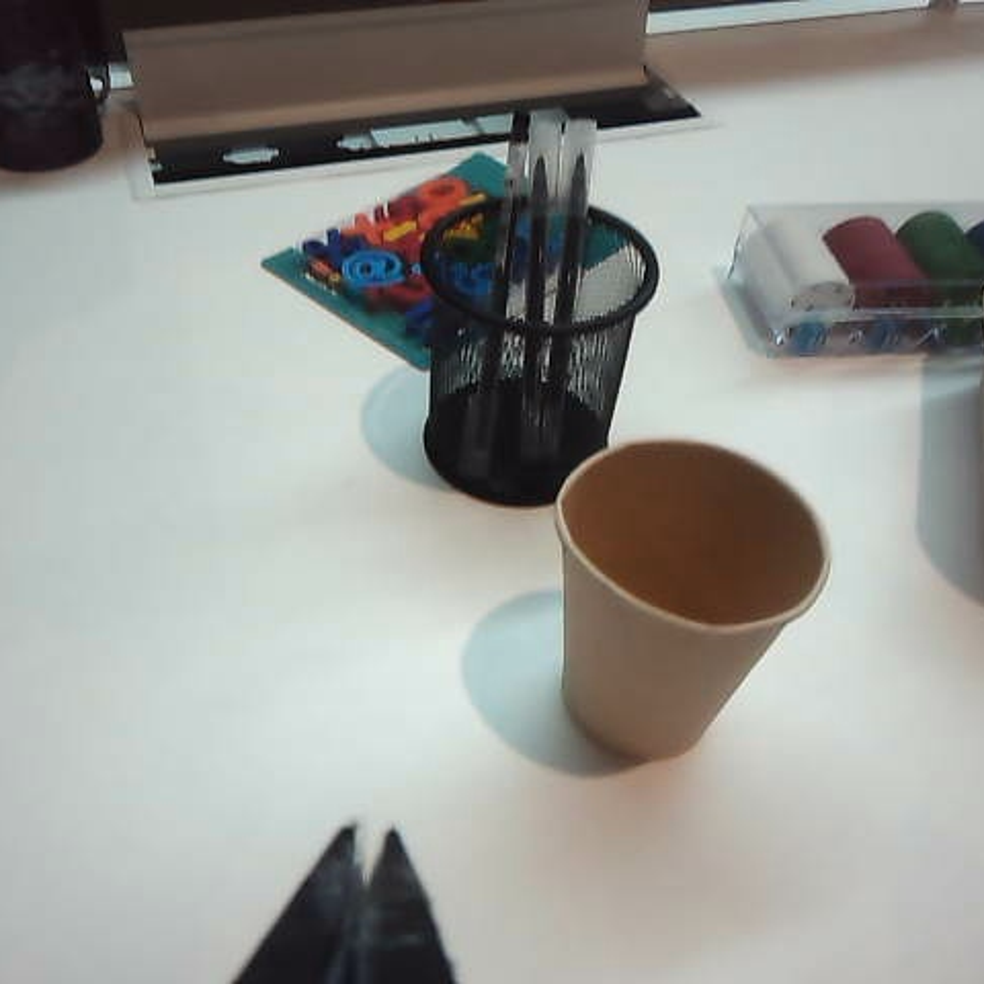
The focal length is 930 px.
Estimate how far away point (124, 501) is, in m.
0.39
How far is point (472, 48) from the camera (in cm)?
65.8
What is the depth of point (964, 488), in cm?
41.1
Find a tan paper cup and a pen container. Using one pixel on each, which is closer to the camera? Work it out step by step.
Tan paper cup: pixel (691, 552), depth ≈ 31.4 cm
Pen container: pixel (546, 306), depth ≈ 37.9 cm
Comparison: 31.4 < 37.9
Closer to the camera: tan paper cup
